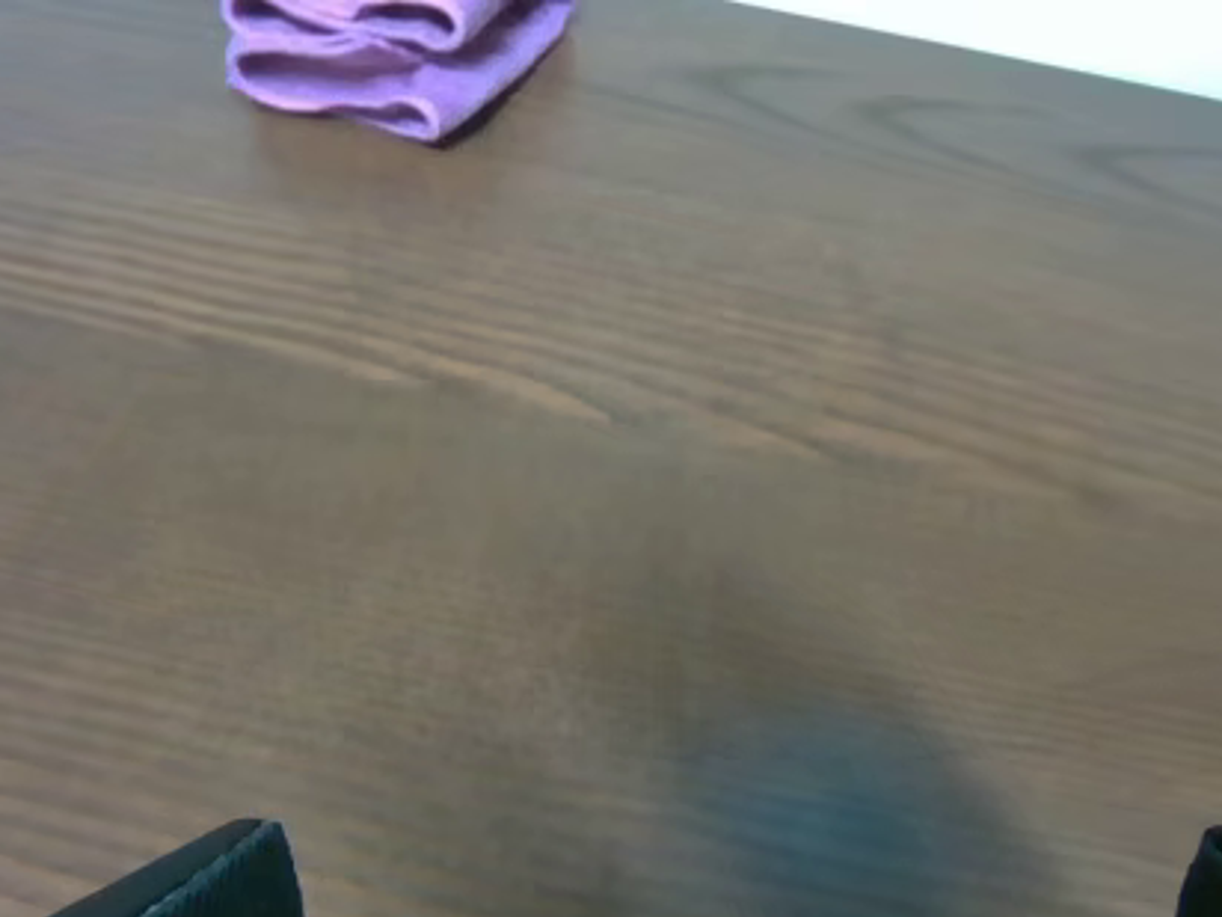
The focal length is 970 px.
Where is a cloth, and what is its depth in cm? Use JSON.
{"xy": [392, 54], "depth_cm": 39.0}
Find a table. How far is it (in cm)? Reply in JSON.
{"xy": [1021, 446], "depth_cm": 34.2}
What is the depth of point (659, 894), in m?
0.225
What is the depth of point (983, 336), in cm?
37.9
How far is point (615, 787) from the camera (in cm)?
24.0
